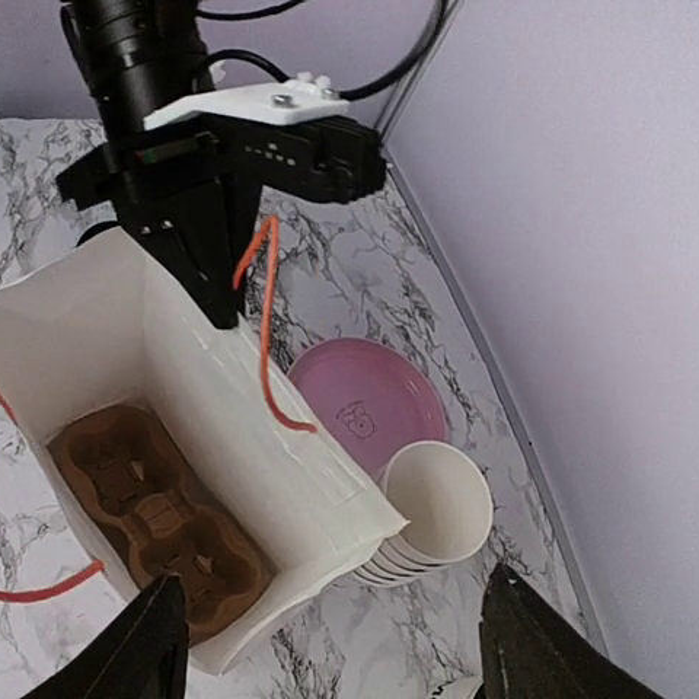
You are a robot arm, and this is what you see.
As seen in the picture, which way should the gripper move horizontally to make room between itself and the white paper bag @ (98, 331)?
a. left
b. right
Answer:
b
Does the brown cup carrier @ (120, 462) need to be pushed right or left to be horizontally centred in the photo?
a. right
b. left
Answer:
a
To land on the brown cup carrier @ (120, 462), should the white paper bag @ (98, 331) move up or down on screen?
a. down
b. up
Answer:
a
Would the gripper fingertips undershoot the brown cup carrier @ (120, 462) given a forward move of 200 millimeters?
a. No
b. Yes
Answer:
b
